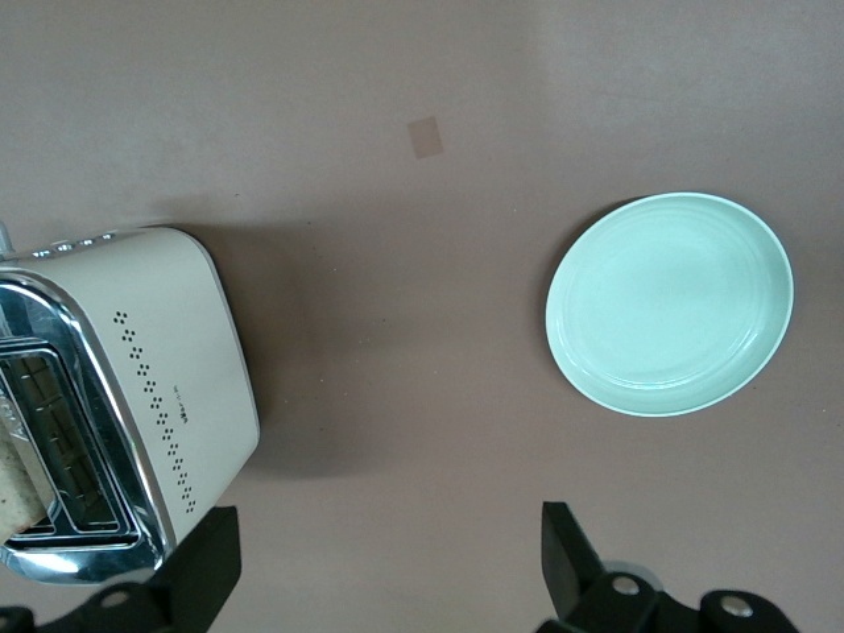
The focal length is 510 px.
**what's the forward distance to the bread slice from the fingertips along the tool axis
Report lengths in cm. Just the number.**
18.6

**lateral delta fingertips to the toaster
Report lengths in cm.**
left 19.0

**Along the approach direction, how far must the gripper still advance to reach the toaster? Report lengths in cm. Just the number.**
17.5

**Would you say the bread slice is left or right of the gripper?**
left

